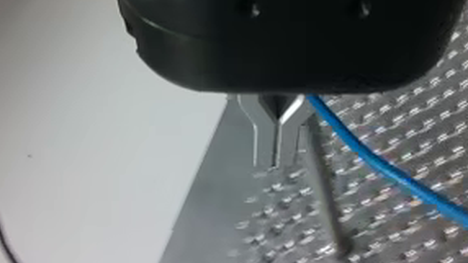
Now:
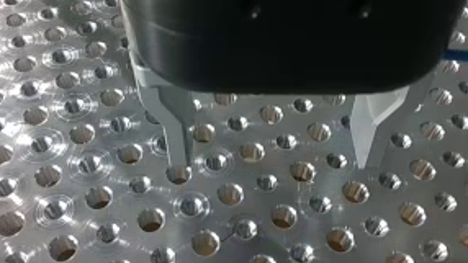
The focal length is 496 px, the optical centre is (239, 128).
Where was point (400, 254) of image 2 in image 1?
out of view
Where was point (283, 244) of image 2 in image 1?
out of view
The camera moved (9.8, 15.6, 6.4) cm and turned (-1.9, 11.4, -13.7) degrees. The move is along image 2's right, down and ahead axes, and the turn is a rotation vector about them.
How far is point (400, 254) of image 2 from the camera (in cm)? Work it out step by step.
Match in image 1: out of view, so can't triangulate
Estimated depth ≈ 16.4 cm
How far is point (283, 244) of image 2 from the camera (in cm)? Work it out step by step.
Match in image 1: out of view, so can't triangulate
Estimated depth ≈ 16.4 cm
